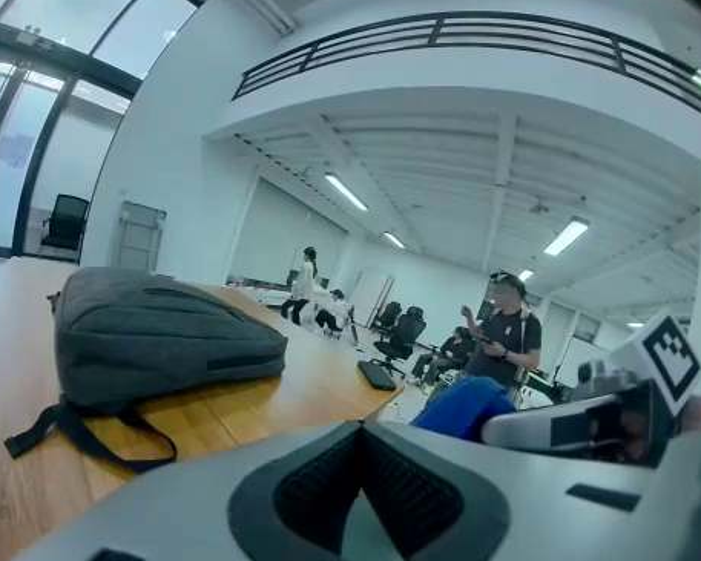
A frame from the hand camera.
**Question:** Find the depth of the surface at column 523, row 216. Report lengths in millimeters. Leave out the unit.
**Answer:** 2802

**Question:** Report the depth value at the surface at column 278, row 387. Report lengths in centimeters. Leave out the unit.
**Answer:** 43.5

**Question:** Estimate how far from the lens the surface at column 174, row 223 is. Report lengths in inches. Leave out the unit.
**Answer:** 120.4

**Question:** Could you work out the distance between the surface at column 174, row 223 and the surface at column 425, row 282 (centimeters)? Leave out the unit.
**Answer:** 515.6

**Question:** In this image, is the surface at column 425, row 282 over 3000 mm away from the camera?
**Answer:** yes

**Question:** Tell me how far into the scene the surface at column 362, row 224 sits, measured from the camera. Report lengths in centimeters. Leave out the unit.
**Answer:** 554.1

